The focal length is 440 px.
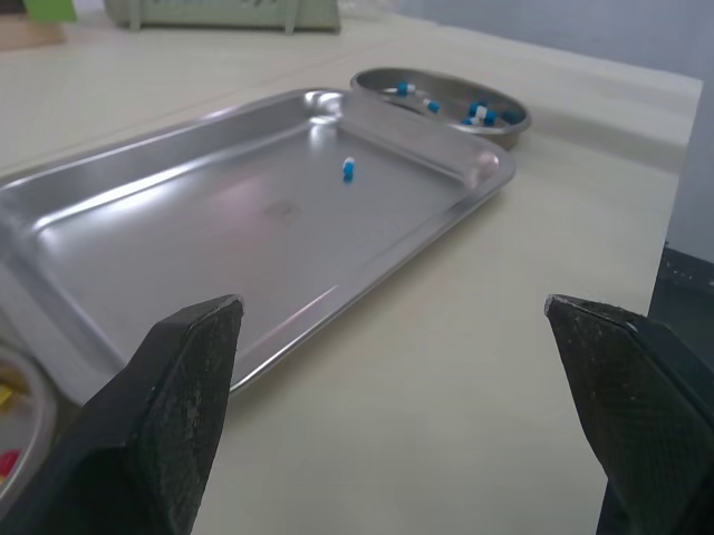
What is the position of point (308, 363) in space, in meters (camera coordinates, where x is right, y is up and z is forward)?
(-0.021, -0.042, 0.190)

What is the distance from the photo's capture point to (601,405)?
80 mm

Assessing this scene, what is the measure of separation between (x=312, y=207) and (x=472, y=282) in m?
0.110

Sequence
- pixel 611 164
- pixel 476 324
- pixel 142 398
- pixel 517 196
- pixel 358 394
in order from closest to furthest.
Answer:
pixel 142 398, pixel 358 394, pixel 476 324, pixel 517 196, pixel 611 164

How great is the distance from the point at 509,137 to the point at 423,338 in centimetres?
23.5

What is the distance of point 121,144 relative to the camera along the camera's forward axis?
0.280 m

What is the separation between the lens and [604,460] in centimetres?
8.0

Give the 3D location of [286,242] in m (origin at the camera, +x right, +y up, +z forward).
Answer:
(-0.041, 0.015, 0.251)

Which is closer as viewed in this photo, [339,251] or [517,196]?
[339,251]

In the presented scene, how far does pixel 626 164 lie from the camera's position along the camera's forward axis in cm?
37.4

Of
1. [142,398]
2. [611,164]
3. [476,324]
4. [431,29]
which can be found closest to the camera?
[142,398]

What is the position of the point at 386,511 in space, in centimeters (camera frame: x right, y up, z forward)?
(1.0, -8.2, 14.6)

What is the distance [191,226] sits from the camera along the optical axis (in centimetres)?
25.6

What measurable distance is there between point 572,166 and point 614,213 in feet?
0.216

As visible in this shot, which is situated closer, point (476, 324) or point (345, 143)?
point (476, 324)

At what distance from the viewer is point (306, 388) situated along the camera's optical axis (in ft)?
0.593

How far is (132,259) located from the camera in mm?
231

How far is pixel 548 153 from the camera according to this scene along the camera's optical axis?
1.216ft

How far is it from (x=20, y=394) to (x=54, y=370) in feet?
0.098

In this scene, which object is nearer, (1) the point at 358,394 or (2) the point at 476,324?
(1) the point at 358,394

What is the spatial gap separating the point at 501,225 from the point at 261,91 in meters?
0.281

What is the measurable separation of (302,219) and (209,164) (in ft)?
0.313

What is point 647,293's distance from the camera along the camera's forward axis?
24.4 centimetres
